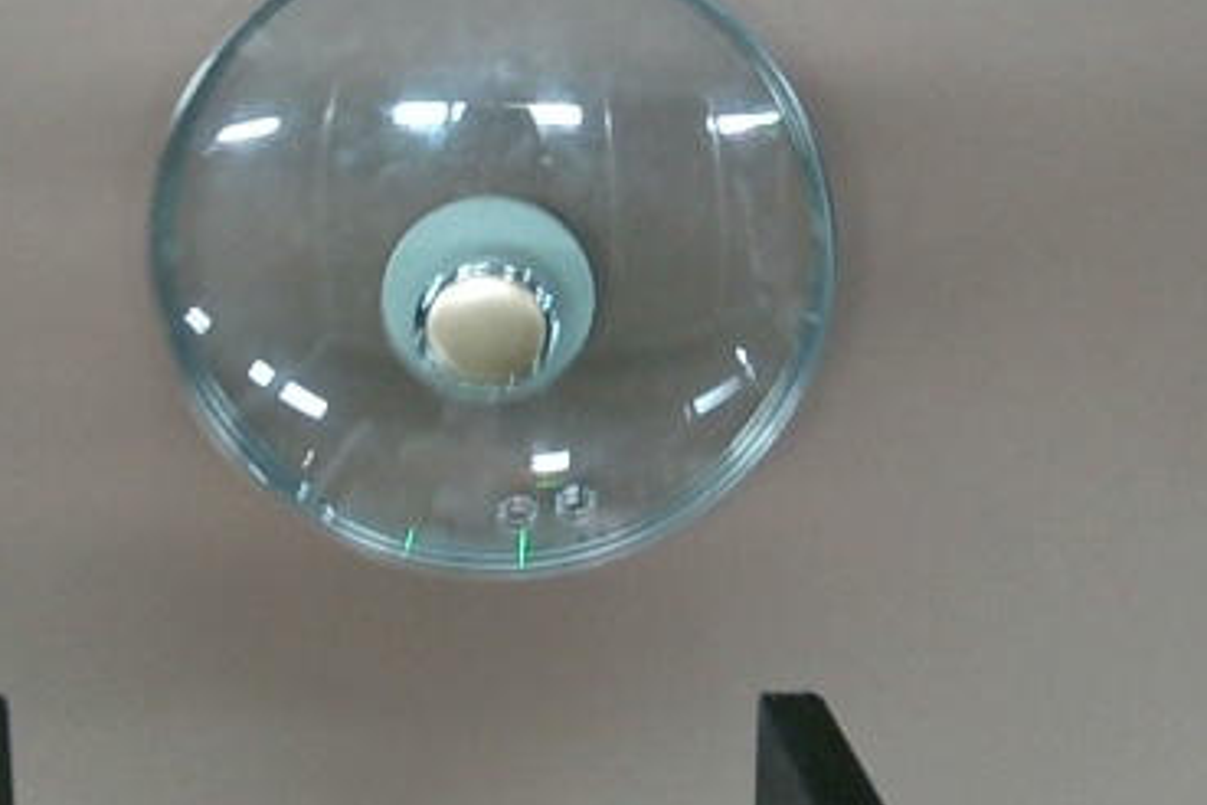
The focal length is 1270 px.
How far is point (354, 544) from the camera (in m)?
0.479
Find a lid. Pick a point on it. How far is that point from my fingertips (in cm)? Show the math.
Where the fingertips would meet: at (388, 722), depth ≈ 16.4 cm
Lid: at (394, 148), depth ≈ 43.3 cm
Forward = object depth - fingertip depth = 43.3 - 16.4 = 26.9 cm
Right of the fingertips ≈ -1.5 cm
Down from the fingertips ≈ -9.4 cm
Distance = √(forward² + right² + down²) = √(26.9² + (-1.5)² + (-9.4)²) = 28.5 cm
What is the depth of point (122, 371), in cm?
46.5
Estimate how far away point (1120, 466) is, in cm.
46.0
